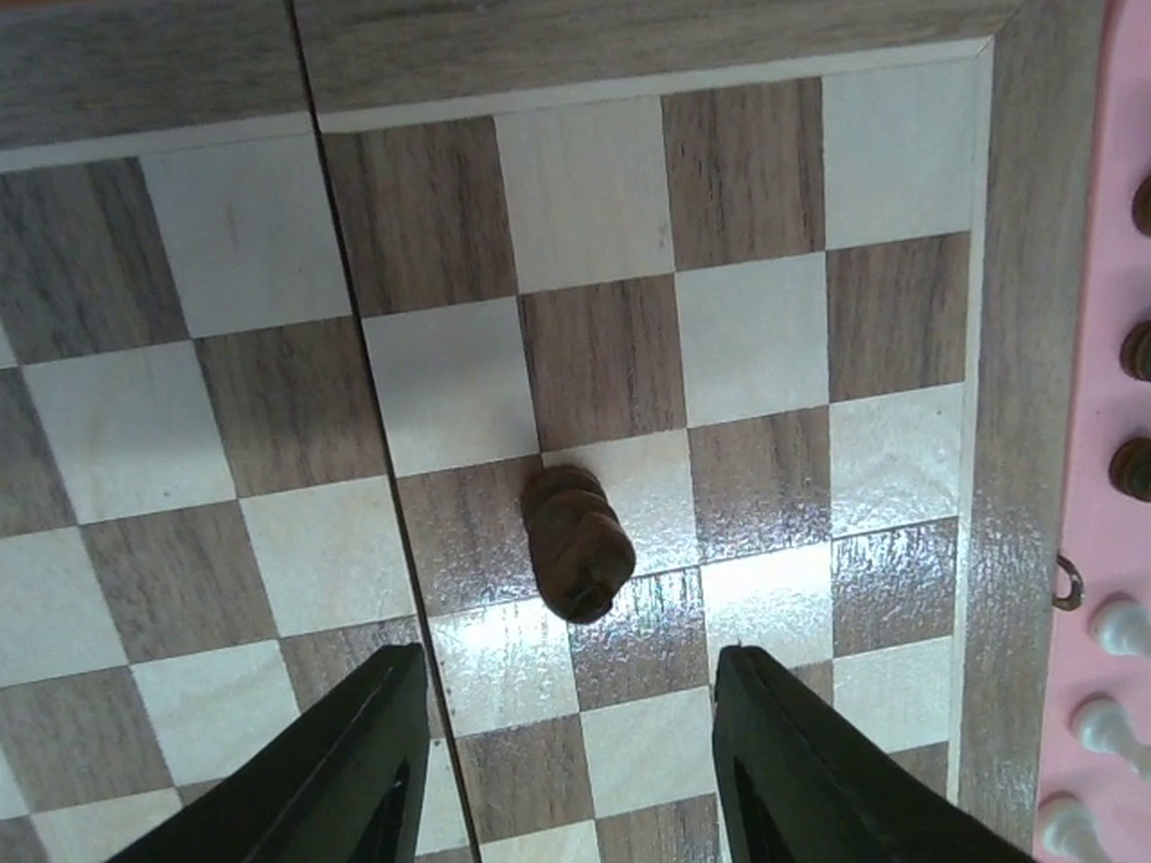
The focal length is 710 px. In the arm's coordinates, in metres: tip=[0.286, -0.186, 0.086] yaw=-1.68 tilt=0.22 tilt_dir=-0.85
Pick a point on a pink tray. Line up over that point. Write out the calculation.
Pink tray: pixel (1105, 522)
Spot straight below the gripper: (561, 637)
Gap right in the picture ≈ 0.153 m
Gap up in the picture ≈ -0.014 m (as if seen from straight overhead; perspective puts the point's pixel above the landing spot)
Picture right, in the arm's axes = (cos(yaw), sin(yaw)) = (cos(-1.68), sin(-1.68)) = (-0.109, -0.994)
Picture up, in the arm's axes = (-sin(yaw), cos(yaw)) = (0.994, -0.109)
Move = gap right × picture right + gap up × picture up = 0.153 × (-0.109, -0.994) + (-0.014) × (0.994, -0.109) = (-0.031, -0.151) m
New position = tip + move = (0.286, -0.186) + (-0.031, -0.151) = (0.255, -0.337) m
Distance to move = √((-0.031)² + (-0.151)²) = 0.154 m
Lined up to begin with (within 0.02 m)? 0.154 ≥ 0.02, so no
